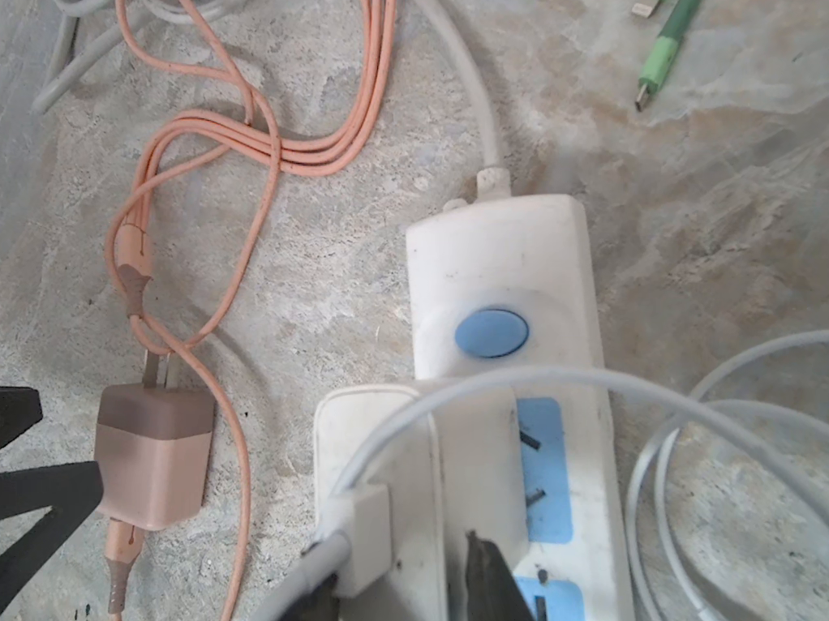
From the camera's perspective, does the hand sit right or left of the round blue button at x=494, y=332?
left
Advancing 4.4 centimeters: do the gripper fingertips pass the power strip at x=500, y=254? (yes/no)
no
is the power strip at x=500, y=254 on the left or right of the robot's hand in this shot?
right
Does a 3 centimeters forward stroke of the gripper carry the fingertips past the round blue button at x=494, y=332? (yes/no)
no
